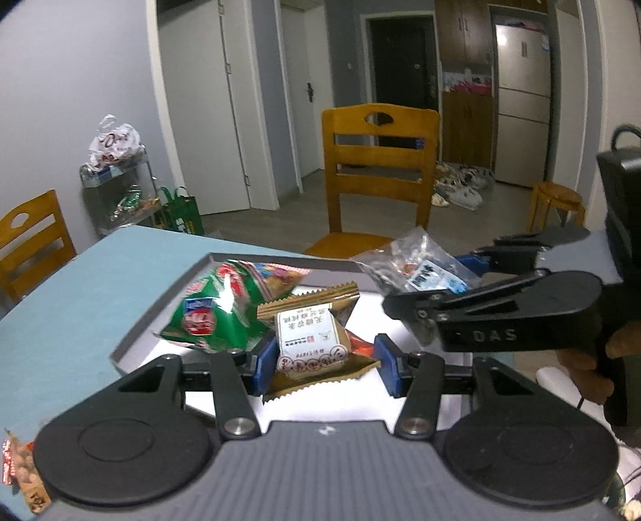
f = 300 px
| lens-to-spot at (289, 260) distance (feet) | 1 |
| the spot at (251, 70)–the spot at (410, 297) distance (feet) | 8 |
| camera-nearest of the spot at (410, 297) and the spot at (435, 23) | spot at (410, 297) |
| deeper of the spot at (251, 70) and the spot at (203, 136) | spot at (203, 136) |
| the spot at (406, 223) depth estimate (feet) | 7 |
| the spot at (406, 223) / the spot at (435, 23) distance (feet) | 9 |
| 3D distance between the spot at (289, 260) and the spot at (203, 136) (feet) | 8 |
